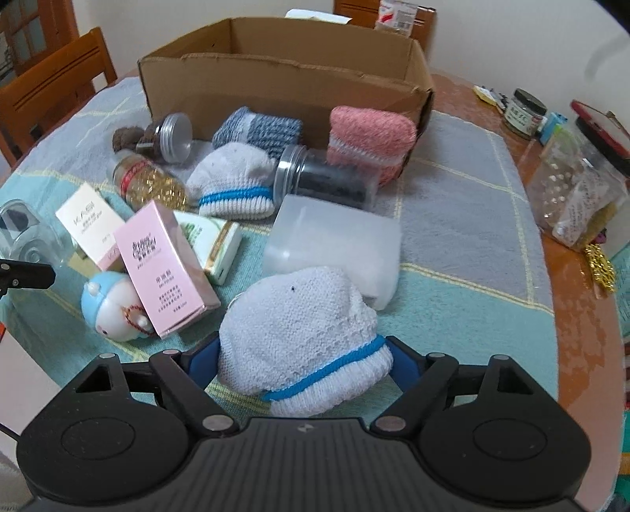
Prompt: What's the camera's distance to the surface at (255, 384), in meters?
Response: 0.11m

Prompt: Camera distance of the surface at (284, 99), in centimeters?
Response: 23cm

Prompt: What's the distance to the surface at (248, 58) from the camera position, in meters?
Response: 0.20m

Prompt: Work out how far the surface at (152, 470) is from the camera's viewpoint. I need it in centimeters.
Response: 4cm

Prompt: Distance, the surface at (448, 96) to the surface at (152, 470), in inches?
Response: 24in

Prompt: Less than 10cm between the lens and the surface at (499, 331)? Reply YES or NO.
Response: NO

